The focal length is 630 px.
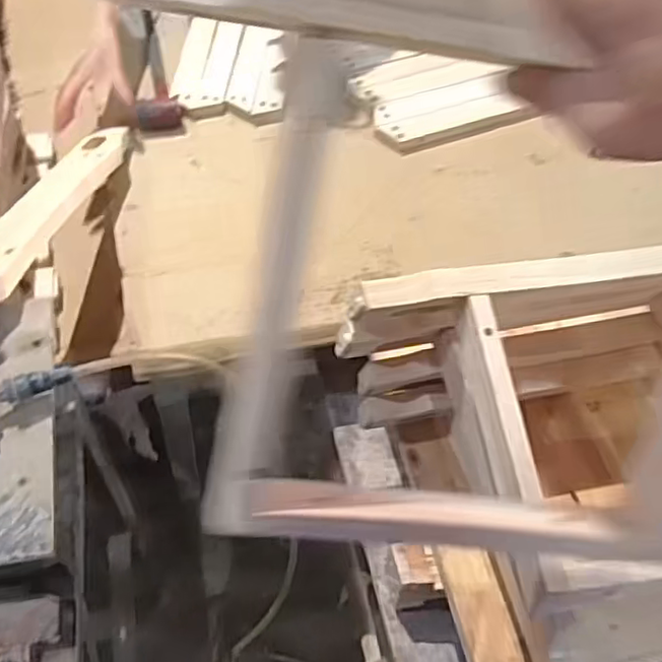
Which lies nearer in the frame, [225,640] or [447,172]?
[447,172]

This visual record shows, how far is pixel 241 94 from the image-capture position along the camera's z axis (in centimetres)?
101.3

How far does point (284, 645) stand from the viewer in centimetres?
132.7

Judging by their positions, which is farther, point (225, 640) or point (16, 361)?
point (225, 640)

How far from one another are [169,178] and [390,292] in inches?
18.95

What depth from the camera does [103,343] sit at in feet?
2.936

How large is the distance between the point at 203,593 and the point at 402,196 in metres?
0.949

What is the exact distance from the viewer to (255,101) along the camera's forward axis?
0.996 metres

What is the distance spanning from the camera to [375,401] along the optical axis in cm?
76.2

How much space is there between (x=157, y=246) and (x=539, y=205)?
1.781 ft

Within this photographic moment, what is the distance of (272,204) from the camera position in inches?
37.52

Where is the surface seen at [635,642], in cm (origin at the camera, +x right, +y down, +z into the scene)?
(29.4, 31.0, 67.4)

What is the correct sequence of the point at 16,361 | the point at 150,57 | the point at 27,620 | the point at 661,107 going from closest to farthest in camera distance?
the point at 661,107, the point at 27,620, the point at 16,361, the point at 150,57

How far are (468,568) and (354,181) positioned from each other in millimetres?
564

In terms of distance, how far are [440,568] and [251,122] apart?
27.56 inches

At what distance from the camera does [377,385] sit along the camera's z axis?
737mm

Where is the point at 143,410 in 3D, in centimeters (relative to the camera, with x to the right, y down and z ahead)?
(-31.1, 13.2, 99.8)

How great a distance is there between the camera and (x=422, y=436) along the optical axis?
2.680ft

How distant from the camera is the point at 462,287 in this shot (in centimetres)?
63.6

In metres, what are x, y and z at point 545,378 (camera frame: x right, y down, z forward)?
(0.255, 0.059, 0.819)

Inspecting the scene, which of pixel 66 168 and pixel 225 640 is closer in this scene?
pixel 66 168

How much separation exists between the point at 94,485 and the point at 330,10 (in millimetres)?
1062

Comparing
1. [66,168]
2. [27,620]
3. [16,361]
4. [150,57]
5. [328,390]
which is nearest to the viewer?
[27,620]
